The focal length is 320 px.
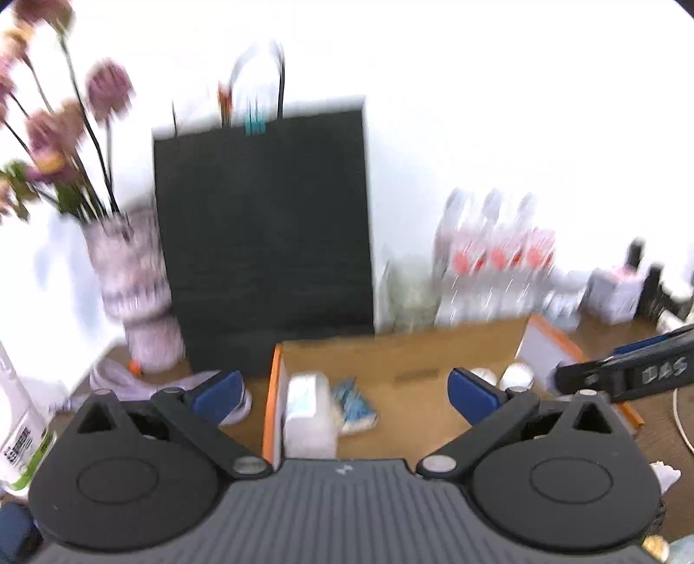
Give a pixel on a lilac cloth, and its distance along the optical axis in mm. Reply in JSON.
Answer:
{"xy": [129, 382], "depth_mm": 374}

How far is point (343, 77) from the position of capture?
0.36 m

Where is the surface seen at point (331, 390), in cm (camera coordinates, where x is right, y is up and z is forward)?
(-1.7, -11.4, 36.1)

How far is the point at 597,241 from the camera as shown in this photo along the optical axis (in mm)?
466

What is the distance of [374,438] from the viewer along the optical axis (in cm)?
30.9

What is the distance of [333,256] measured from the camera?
35.5cm

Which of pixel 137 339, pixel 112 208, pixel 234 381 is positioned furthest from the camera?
pixel 137 339

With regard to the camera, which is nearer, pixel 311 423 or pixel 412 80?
pixel 311 423

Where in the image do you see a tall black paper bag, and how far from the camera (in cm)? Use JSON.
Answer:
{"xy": [265, 234], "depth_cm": 34.5}

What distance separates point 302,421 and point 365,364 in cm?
12.1

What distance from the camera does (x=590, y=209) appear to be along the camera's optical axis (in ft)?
1.44

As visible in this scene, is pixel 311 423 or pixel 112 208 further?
pixel 112 208

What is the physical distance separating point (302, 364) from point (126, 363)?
1.067ft

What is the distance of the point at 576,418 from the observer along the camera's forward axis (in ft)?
0.22

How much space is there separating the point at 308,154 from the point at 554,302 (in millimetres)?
444

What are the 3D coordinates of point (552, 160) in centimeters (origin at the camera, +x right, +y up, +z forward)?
(32.8, 20.7, 40.8)

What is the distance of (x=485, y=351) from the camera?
0.39 meters

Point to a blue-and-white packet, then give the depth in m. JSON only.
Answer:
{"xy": [355, 401], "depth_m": 0.340}

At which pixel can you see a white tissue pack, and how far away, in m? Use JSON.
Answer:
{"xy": [306, 414], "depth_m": 0.270}

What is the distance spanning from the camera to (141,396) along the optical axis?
35.2 cm

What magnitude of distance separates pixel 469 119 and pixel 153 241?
0.46 meters
